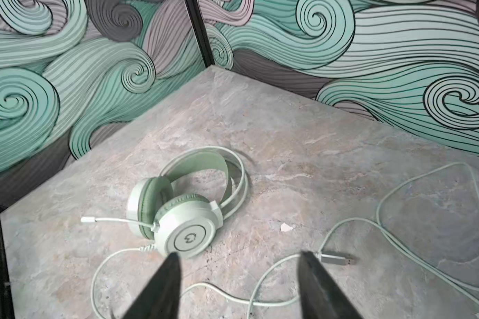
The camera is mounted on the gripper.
Question: Does hugging the left side of the frame give less or more clearance from the ear cup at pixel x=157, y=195 than hugging the right side?
Answer: less

Question: If this image were displayed normally, would the ear cup show up on the right or left half?
Answer: left

